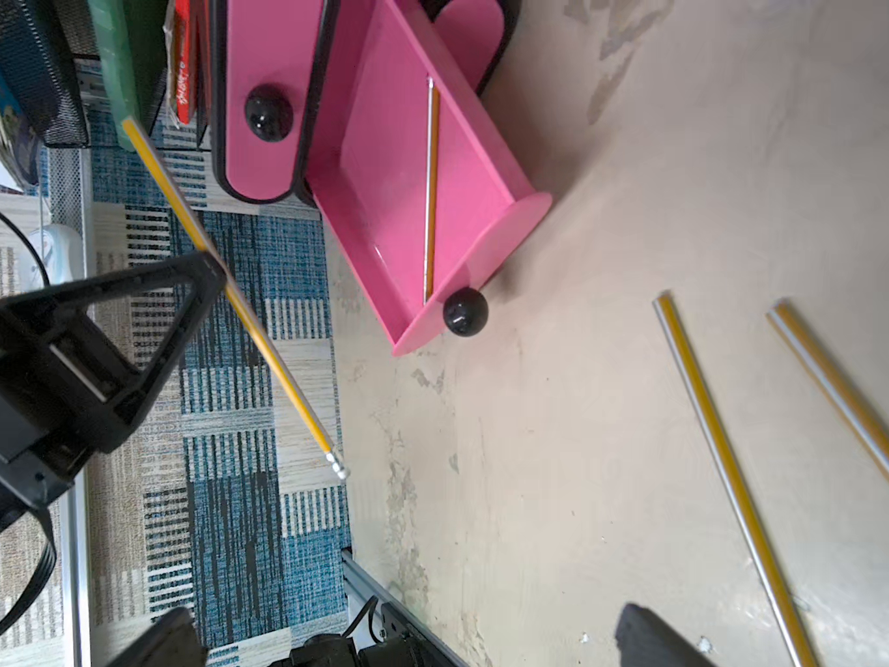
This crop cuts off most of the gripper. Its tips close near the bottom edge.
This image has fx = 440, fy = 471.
Operator: Give the two-axis move, ignoring depth, that centers the gripper on the yellow pencil near (798, 644). [mm] Answer in JSON. Use signs: + is right and down.
Robot: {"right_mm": 151, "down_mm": 71}
Operator: To get my fingers lined up with the round black knob near (268, 109), which way and how far do I move sideways, in mm? Answer in JSON. Count right as positive.
Robot: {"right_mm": -91}
Operator: Looking at the wrist camera feed, what's the up/down separation between the round black knob near (268, 109) and the gripper's pointing line, in mm? Answer in JSON. Use signs: + is down.
Robot: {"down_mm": -111}
Operator: Along the gripper's pointing direction, how far is the fingertip plane from the round black knob near (268, 109), in mm? Answer in JSON.
Robot: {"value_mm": 264}
